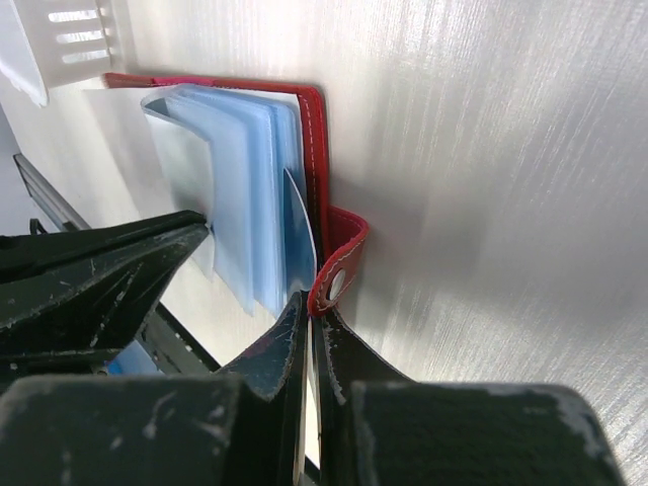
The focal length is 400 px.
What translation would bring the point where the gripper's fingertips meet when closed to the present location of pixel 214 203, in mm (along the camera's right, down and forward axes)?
(-46, -40, 32)

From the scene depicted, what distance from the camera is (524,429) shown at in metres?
0.03

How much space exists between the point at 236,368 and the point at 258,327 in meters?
0.16

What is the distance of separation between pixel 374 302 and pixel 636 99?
0.10m

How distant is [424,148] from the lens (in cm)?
11.1

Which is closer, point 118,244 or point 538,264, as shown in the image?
point 538,264

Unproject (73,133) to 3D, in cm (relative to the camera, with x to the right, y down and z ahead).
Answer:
(-22.2, -10.0, 34.8)

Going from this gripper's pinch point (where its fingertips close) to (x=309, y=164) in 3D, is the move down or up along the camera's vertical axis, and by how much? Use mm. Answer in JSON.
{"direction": "up", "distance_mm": 49}

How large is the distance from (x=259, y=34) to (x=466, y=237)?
0.10m

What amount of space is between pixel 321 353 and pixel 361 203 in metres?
0.06

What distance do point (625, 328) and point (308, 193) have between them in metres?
0.10

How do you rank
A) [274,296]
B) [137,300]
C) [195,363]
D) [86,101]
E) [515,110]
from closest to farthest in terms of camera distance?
[515,110] < [274,296] < [137,300] < [86,101] < [195,363]

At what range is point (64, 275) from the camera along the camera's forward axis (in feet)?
0.54

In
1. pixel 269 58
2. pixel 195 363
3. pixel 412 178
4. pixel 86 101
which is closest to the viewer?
pixel 412 178

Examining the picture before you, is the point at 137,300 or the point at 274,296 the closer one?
the point at 274,296

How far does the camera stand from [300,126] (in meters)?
0.14

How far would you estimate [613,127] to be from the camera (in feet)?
0.26

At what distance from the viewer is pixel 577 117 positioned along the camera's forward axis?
0.08 meters

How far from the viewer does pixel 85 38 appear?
212 millimetres

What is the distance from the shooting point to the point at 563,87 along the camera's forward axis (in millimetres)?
82

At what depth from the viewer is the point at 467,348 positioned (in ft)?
0.42

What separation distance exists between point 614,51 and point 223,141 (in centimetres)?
12.2

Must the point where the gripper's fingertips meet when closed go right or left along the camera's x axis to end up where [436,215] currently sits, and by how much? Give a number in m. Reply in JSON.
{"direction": "right", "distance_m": 0.037}

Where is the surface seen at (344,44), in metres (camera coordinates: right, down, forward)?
(0.006, -0.059, 0.115)

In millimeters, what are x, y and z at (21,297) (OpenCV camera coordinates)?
(-119, 20, 155)

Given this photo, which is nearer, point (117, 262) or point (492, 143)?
point (492, 143)

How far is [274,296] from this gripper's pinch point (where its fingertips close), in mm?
32
